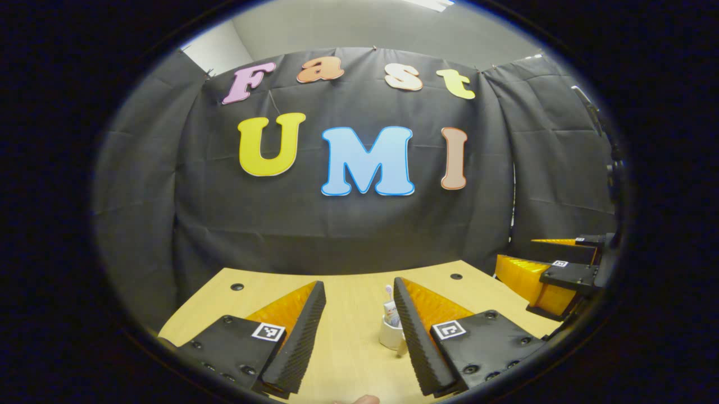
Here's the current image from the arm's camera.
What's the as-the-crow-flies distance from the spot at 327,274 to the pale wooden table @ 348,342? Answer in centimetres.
Roughly 41.5 centimeters in a straight line.
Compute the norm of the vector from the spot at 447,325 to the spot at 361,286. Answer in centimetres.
Roughly 61.4 centimeters.
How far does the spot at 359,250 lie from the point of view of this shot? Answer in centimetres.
About 72.1 centimeters from the camera.
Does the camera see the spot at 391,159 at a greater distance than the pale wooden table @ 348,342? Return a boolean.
true
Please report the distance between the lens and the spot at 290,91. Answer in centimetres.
Estimated at 57.4 centimeters.
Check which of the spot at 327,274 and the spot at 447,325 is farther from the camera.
I'd go with the spot at 327,274.
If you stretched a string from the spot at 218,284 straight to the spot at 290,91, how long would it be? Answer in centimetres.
That's roughly 93.4 centimeters.
